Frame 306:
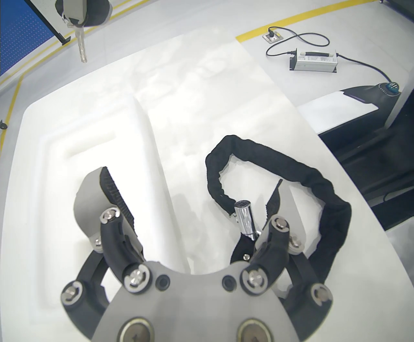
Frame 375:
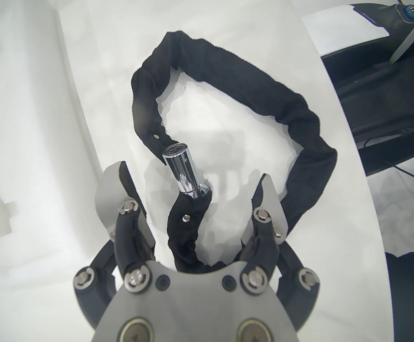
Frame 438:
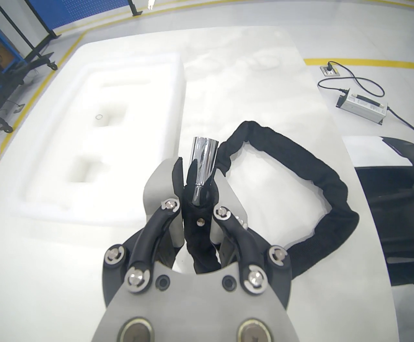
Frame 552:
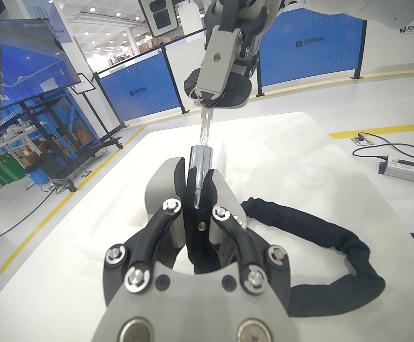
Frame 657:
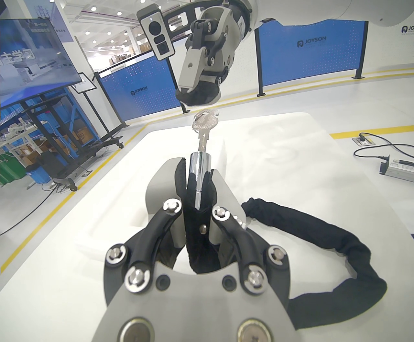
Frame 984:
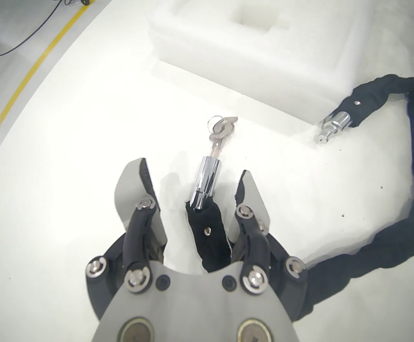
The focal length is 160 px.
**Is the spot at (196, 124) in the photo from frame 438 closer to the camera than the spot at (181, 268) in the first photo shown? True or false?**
False

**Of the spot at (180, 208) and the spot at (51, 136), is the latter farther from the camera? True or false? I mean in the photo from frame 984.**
True

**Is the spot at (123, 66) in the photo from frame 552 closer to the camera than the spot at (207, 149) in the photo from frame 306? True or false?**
False

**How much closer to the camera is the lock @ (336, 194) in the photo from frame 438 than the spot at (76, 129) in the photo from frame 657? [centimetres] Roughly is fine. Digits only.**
246

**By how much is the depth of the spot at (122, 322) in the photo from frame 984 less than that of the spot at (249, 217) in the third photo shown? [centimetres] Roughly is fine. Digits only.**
14

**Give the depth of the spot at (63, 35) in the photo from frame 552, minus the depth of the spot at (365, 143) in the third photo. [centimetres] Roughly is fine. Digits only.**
193

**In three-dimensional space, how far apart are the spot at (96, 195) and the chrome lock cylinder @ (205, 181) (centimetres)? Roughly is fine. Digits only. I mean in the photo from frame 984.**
12

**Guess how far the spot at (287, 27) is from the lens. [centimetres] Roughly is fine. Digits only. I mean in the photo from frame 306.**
111

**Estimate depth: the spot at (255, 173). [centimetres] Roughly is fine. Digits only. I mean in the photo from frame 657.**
32

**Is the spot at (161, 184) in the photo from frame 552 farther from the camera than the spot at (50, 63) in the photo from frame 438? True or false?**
False

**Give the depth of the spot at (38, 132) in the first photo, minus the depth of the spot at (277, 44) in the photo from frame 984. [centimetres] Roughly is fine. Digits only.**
21

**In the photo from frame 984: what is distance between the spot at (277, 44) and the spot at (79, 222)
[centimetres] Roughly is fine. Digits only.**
27

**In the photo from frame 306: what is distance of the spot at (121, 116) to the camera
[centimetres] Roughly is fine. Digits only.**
26

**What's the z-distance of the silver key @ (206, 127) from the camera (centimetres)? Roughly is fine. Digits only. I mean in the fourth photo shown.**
13

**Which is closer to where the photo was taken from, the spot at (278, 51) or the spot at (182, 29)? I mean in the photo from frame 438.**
spot at (278, 51)

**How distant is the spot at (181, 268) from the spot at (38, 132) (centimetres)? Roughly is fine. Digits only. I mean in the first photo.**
45

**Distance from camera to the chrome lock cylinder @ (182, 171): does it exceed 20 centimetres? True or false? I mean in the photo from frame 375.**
False

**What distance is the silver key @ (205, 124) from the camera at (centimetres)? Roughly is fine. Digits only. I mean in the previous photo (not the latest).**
12

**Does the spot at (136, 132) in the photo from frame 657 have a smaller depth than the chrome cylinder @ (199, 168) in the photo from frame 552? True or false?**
False

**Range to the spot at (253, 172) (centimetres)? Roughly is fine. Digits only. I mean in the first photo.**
23

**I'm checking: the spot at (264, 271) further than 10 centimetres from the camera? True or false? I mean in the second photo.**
False

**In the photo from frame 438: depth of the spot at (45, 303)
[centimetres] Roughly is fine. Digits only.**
16

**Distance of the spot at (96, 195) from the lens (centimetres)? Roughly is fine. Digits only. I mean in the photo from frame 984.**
16

